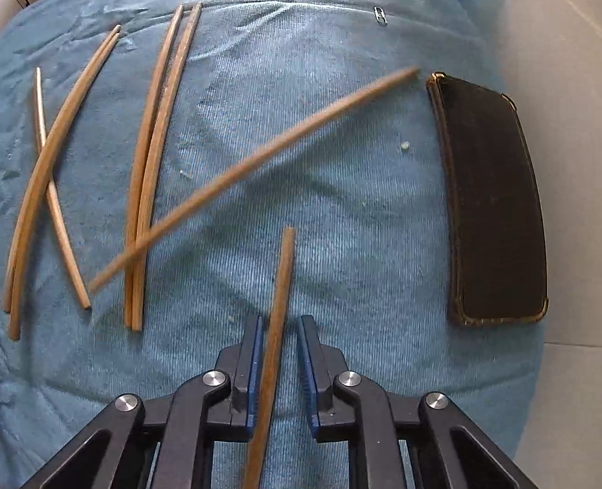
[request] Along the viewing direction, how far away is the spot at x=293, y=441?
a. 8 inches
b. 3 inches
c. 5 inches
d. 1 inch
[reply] c
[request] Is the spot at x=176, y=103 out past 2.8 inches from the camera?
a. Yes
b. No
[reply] a
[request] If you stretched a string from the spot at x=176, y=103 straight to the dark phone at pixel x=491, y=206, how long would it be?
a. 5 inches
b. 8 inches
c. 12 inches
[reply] b
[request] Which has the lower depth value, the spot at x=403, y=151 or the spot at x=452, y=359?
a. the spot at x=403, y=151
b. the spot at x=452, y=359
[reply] b
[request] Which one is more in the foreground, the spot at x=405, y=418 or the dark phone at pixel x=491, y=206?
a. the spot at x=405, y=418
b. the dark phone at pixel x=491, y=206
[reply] a
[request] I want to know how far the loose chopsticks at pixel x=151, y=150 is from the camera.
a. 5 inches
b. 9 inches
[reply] a
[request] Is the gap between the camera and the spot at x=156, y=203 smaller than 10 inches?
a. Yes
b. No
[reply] a
